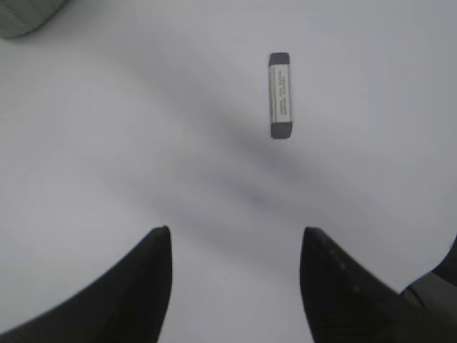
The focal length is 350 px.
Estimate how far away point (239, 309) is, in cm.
26.2
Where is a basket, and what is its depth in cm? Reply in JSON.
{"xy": [28, 11], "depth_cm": 22.8}
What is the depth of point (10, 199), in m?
0.247
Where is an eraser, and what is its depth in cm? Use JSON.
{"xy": [280, 95], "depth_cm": 27.2}
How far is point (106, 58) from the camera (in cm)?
26.2
